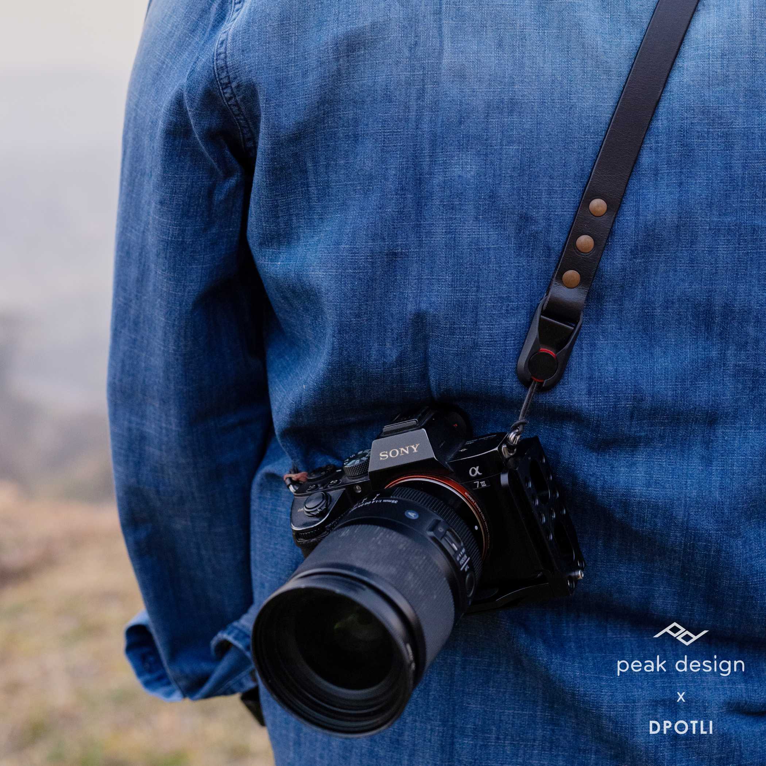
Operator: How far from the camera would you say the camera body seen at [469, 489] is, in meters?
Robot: 0.535 meters.
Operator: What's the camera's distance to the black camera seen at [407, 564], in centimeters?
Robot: 48.1 centimeters.
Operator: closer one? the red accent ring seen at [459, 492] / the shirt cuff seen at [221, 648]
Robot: The red accent ring.
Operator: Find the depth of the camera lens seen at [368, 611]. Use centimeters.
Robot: 46.4 centimeters.
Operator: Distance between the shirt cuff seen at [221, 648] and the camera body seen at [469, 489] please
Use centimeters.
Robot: 23.0 centimeters.
